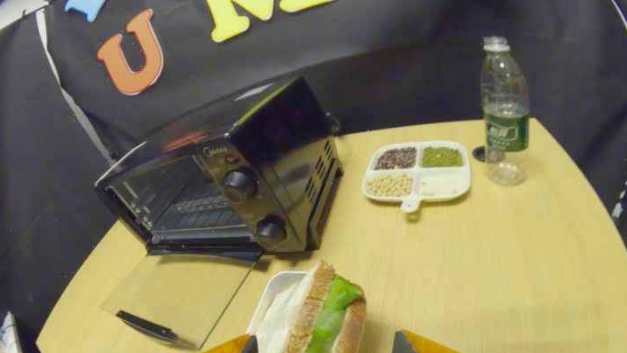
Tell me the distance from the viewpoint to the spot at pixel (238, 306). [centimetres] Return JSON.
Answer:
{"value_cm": 30.2}
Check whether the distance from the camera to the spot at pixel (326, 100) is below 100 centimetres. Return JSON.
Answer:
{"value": true}
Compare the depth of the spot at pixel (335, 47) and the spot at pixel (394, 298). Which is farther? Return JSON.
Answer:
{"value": "spot at pixel (335, 47)"}
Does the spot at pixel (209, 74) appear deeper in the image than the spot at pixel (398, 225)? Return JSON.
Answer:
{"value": true}
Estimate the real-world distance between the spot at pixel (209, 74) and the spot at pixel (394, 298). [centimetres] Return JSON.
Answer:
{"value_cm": 74.8}
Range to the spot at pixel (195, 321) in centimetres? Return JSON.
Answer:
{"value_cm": 30.0}
